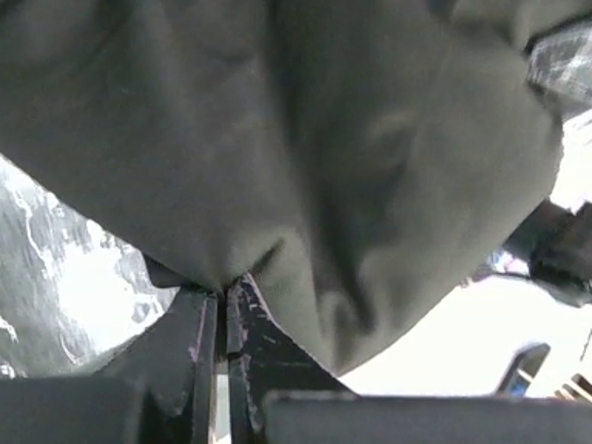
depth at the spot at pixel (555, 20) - 18.7 cm.
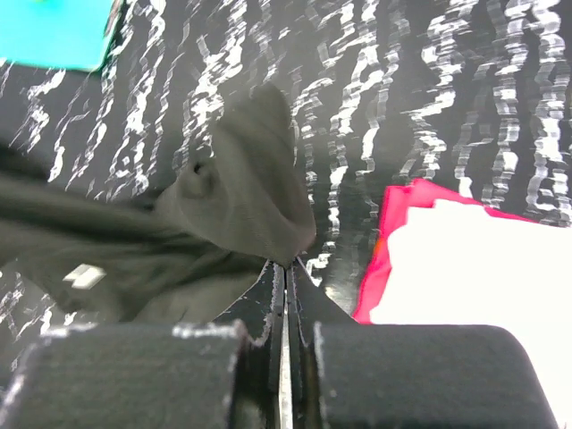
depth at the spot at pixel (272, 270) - 12.3 cm.
